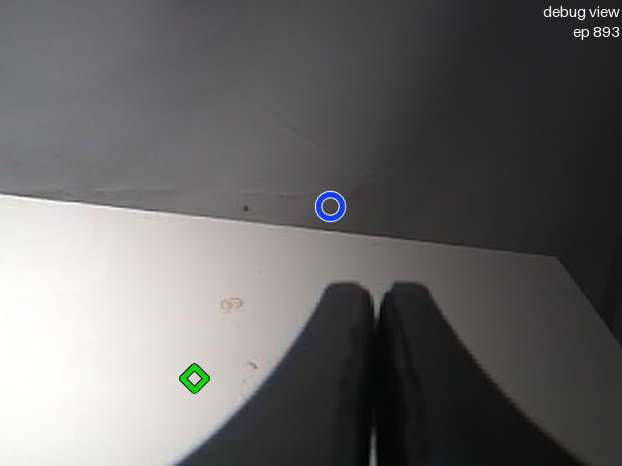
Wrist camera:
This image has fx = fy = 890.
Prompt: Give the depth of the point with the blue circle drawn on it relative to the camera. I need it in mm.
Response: Close to 1085 mm.

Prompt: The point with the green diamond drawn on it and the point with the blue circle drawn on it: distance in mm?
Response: About 572 mm apart.

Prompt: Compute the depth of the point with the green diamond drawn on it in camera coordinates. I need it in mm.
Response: The point with the green diamond drawn on it sits about 532 mm away.

